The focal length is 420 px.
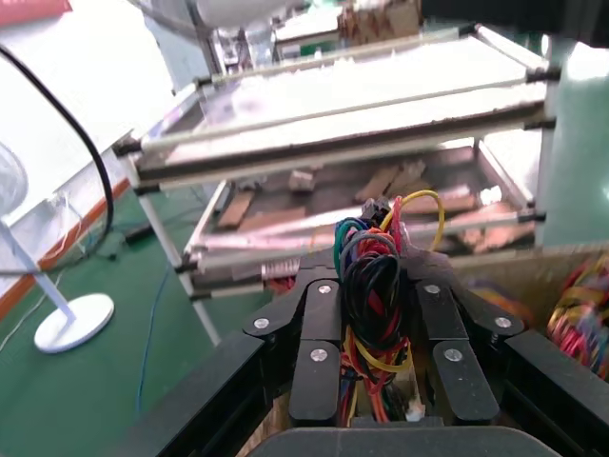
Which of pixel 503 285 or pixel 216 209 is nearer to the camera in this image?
pixel 503 285

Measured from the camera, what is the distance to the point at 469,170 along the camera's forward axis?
1.50m

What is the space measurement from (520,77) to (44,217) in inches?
102.74

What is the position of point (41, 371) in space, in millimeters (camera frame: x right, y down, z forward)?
(-1135, 623, 1889)

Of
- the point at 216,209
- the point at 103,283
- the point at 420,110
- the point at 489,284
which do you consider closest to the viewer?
the point at 489,284

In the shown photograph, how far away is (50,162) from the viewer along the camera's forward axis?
2.56 m

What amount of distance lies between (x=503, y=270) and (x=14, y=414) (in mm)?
2031

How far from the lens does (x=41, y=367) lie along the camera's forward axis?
1904mm

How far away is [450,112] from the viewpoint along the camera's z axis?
0.98 metres

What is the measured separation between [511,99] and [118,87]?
2864mm

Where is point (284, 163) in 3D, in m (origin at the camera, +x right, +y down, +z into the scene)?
(-0.049, -0.165, 1.063)

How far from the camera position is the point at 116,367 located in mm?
1804

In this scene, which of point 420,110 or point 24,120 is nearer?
point 420,110

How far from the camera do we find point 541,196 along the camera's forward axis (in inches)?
42.44

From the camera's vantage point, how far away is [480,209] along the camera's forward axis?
4.191 ft

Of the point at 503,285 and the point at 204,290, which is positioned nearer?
the point at 503,285

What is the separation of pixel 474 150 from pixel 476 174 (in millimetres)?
201

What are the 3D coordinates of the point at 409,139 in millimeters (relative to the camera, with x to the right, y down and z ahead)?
(256, -215, 988)

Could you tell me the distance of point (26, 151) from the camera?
2400 mm

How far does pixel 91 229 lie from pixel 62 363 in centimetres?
119.7

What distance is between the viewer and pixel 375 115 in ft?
3.51

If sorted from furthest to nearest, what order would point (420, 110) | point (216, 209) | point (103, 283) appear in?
point (103, 283) → point (216, 209) → point (420, 110)

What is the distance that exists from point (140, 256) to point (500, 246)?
6.549 feet
